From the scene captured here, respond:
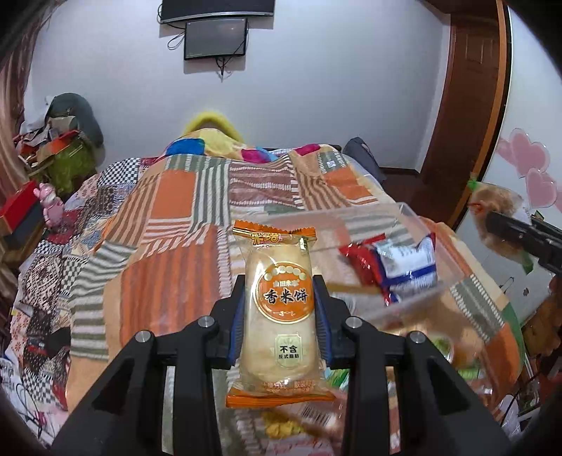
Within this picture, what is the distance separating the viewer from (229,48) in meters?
0.96

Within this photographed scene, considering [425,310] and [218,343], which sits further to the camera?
[425,310]

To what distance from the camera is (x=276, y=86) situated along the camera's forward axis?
1.27m

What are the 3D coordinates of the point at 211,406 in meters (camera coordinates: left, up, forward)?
(0.020, -0.051, 0.043)

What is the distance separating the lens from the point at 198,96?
3.885 ft

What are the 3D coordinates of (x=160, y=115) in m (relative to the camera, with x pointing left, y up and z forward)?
(0.842, 0.777, 1.179)

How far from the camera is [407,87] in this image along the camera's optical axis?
4.546 ft

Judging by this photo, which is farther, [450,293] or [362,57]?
[362,57]

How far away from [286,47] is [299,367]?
162.2 centimetres

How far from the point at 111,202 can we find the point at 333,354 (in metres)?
0.99

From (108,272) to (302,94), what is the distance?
154.9cm

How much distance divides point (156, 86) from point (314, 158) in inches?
48.13

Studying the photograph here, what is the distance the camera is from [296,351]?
8.2 centimetres

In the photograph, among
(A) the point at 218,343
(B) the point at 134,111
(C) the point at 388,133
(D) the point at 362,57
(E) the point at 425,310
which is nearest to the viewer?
(A) the point at 218,343

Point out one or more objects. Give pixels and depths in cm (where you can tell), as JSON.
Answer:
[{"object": "orange rice cracker packet", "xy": [279, 302], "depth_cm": 9.5}, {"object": "quilt", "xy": [169, 210], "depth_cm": 50.0}, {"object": "clear box", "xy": [404, 225]}]

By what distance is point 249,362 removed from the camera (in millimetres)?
82

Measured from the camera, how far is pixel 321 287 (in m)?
0.10

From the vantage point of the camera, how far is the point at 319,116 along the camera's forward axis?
1487 mm
